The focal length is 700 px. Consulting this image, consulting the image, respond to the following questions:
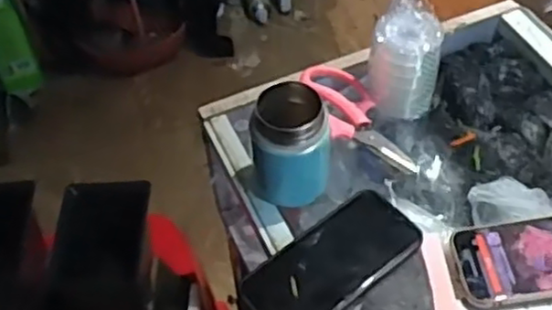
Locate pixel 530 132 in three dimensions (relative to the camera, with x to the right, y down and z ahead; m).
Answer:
(0.258, -0.023, 0.700)

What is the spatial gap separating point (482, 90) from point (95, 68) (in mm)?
1173

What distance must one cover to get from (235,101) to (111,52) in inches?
43.48

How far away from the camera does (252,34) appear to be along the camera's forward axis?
1.914 m

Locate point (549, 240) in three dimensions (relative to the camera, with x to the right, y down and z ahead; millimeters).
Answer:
(236, 73, 596)

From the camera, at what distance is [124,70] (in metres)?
1.736

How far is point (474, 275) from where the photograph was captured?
585 millimetres

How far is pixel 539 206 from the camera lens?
2.260 ft

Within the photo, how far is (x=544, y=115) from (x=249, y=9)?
129.6 cm

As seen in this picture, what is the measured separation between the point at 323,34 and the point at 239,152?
1.226 metres

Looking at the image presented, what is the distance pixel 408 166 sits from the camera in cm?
67.1

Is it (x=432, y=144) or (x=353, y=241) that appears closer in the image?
(x=353, y=241)

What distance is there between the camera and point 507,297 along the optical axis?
0.574 metres

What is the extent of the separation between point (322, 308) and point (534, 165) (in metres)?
0.267

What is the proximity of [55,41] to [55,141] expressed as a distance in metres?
0.233

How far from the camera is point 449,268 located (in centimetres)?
59.2

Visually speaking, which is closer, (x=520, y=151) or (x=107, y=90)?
(x=520, y=151)

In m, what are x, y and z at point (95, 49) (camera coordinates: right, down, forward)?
(-0.445, -0.260, 1.726)

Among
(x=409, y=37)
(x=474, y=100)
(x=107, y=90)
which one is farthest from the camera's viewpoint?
(x=107, y=90)

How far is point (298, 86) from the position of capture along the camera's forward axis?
595mm

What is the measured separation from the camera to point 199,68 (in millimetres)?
1843

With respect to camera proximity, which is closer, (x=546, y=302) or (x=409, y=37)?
(x=546, y=302)

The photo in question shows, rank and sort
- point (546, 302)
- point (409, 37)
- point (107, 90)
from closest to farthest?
1. point (546, 302)
2. point (409, 37)
3. point (107, 90)
